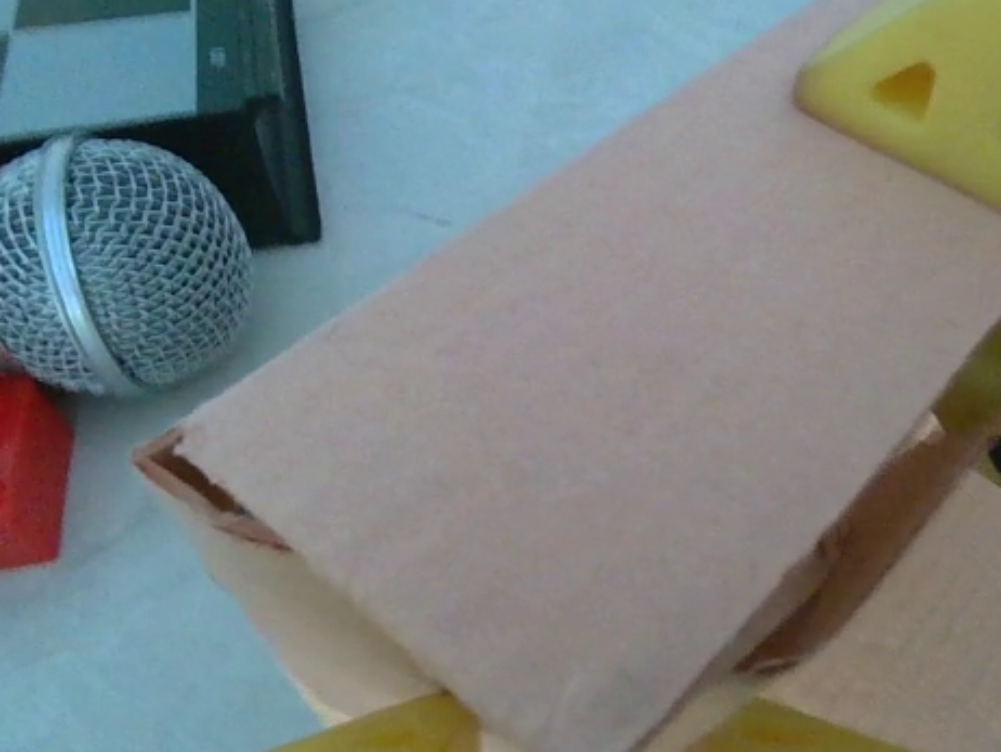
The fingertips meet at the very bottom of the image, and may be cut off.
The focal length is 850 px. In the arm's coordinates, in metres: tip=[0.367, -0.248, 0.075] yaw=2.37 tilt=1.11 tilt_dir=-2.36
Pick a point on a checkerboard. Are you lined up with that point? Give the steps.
Checkerboard: pixel (48, 14)
Where the gripper would land, going straight down: (575, 738)
Gap right in the picture ~ -0.123 m
Gap up in the picture ~ 0.166 m
Picture right, in the arm's axes = (cos(yaw), sin(yaw)) = (cos(2.37), sin(2.37)) = (-0.717, 0.697)
Picture up, in the arm's axes = (-sin(yaw), cos(yaw)) = (-0.697, -0.717)
Move = gap right * picture right + gap up * picture up = -0.123 * (-0.717, 0.697) + 0.166 * (-0.697, -0.717) = (-0.028, -0.205) m
New position = tip + move = (0.367, -0.248) + (-0.028, -0.205) = (0.339, -0.453) m
Length of the move = sqrt((-0.028)**2 + (-0.205)**2) = 0.207 m
Lined up (within 0.02 m)? 0.207 >= 0.02, so no
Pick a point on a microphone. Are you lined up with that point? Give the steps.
Microphone: pixel (92, 271)
Where the gripper would land, going straight down: (575, 738)
Gap right in the picture ~ -0.084 m
Gap up in the picture ~ 0.082 m
Picture right, in the arm's axes = (cos(yaw), sin(yaw)) = (cos(2.37), sin(2.37)) = (-0.717, 0.697)
Picture up, in the arm's axes = (-sin(yaw), cos(yaw)) = (-0.697, -0.717)
Move = gap right * picture right + gap up * picture up = -0.084 * (-0.717, 0.697) + 0.082 * (-0.697, -0.717) = (0.003, -0.117) m
New position = tip + move = (0.367, -0.248) + (0.003, -0.117) = (0.370, -0.365) m
Length of the move = sqrt(0.003**2 + (-0.117)**2) = 0.117 m
Lined up (within 0.02 m)? 0.117 >= 0.02, so no
